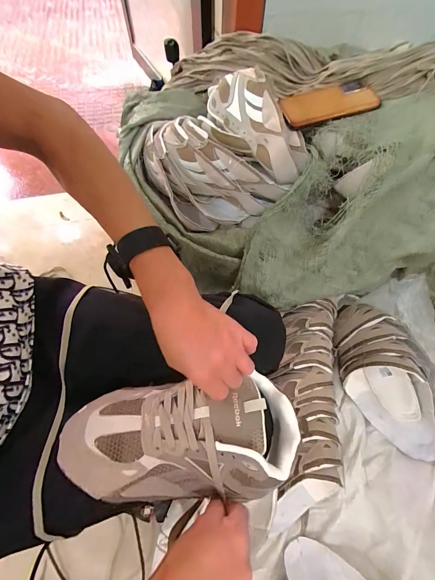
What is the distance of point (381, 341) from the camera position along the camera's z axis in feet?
1.935

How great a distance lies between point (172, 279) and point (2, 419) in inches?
9.87

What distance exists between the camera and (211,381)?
0.860ft

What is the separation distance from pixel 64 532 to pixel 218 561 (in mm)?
178

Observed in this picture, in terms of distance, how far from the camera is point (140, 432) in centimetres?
28.9

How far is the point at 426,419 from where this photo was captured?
0.585m

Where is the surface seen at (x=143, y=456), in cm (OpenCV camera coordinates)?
(-7.2, 16.5, 28.4)

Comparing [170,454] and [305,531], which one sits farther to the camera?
[305,531]

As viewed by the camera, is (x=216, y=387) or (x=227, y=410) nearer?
(x=216, y=387)

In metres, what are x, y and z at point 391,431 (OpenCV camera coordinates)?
(0.398, 0.320, 0.621)

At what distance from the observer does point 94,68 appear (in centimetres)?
148.8

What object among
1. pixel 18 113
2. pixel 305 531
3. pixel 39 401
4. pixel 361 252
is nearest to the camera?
pixel 18 113

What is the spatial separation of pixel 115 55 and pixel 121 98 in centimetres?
48.5

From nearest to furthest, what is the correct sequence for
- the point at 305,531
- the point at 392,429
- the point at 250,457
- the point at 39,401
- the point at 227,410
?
1. the point at 250,457
2. the point at 227,410
3. the point at 39,401
4. the point at 305,531
5. the point at 392,429

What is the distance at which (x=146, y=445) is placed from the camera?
0.937 ft

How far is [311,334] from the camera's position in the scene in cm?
58.1

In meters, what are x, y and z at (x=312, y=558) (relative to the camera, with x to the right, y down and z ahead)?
(0.180, 0.502, 0.528)

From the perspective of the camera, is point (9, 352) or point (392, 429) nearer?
point (9, 352)

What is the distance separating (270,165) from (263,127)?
0.064 meters

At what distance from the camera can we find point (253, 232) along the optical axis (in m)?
0.506

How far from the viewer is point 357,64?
46.5 centimetres

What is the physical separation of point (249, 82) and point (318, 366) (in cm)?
55.1

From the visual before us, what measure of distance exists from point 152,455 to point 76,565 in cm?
47.8
